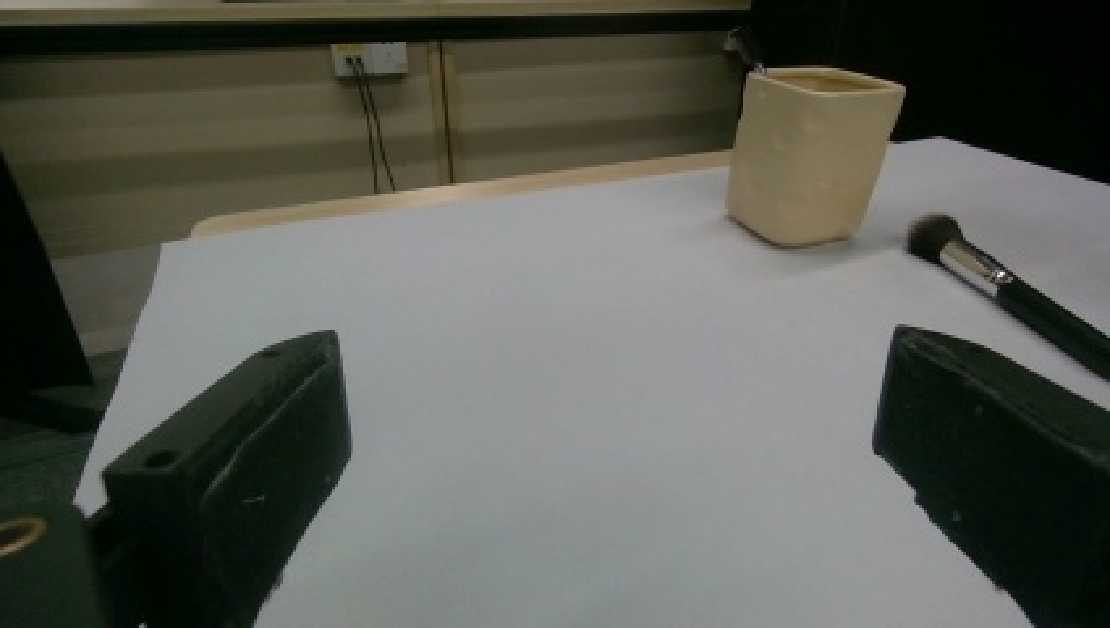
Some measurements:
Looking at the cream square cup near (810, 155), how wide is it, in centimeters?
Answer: 9.9cm
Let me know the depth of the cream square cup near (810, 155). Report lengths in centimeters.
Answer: 36.6cm
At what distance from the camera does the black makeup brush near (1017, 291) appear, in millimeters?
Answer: 333mm
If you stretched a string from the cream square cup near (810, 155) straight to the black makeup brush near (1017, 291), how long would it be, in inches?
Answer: 5.7in
